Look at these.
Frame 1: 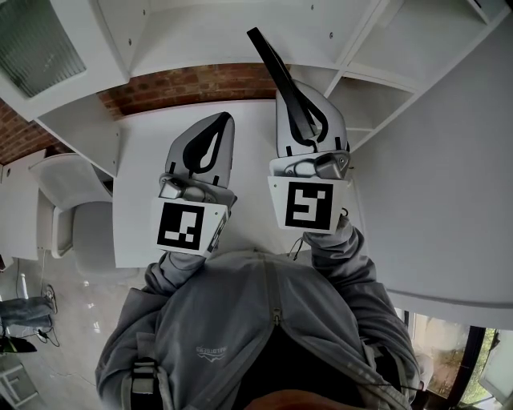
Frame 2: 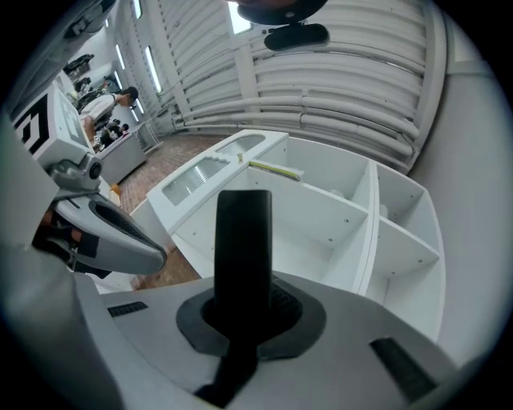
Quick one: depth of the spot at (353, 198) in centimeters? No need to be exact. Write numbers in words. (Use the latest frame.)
forty-six centimetres
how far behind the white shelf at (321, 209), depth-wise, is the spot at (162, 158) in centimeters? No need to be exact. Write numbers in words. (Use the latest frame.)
one hundred twenty-five centimetres
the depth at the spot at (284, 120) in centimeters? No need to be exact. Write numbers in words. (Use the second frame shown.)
one hundred three centimetres
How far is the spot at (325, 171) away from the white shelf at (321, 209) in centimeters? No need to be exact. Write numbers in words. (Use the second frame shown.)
thirty-two centimetres
